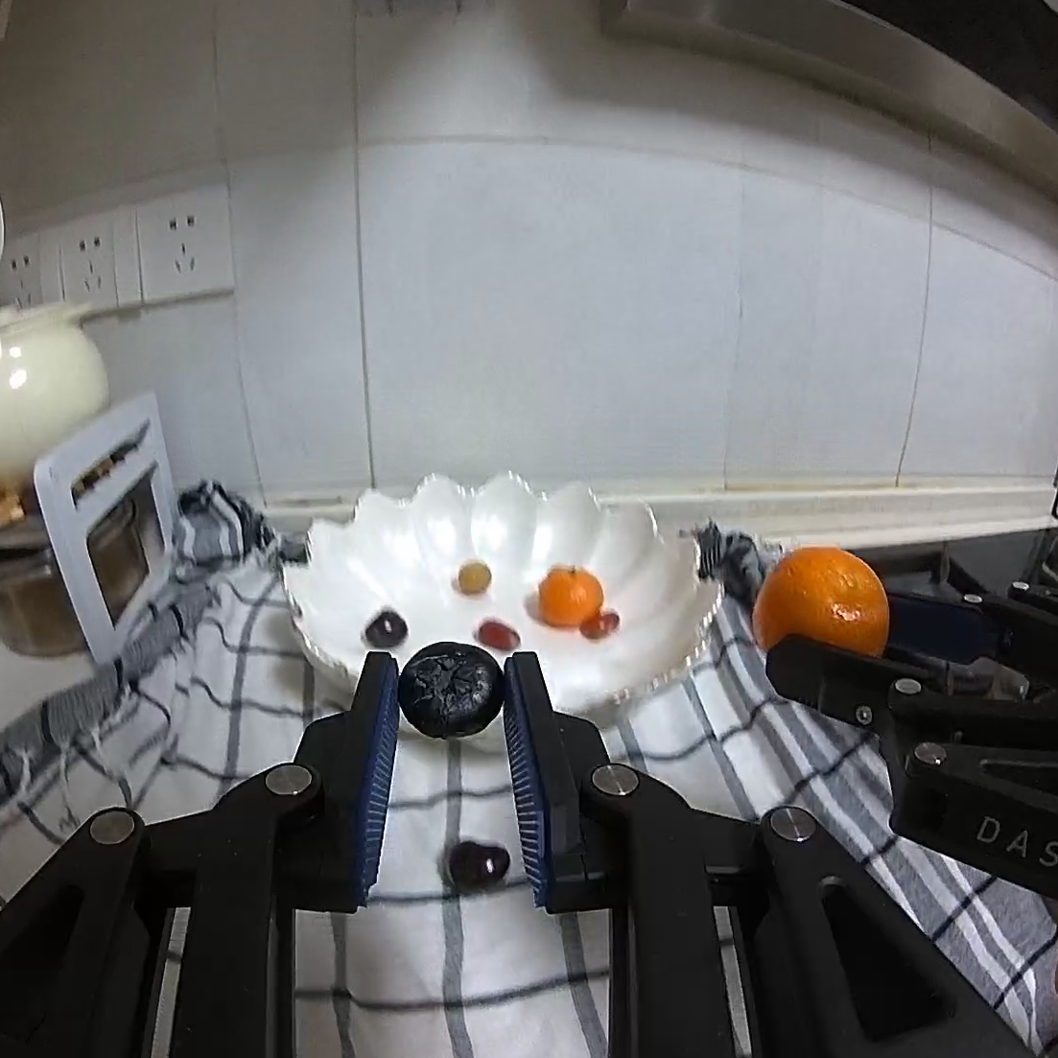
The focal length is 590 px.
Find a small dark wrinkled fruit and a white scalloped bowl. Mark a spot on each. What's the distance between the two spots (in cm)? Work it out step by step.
Small dark wrinkled fruit: at (448, 687), depth: about 11.7 cm
White scalloped bowl: at (400, 552), depth: about 46.7 cm
Gap across the image: about 3.9 cm
Depth gap = 46.7 - 11.7 = 35.0 cm
Distance = sqrt(gap across the image^2 + depth gap^2) = sqrt(3.9^2 + 35.0^2) = 35.2 cm
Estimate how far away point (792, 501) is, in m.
0.538
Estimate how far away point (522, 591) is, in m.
0.459
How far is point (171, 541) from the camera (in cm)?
47.8
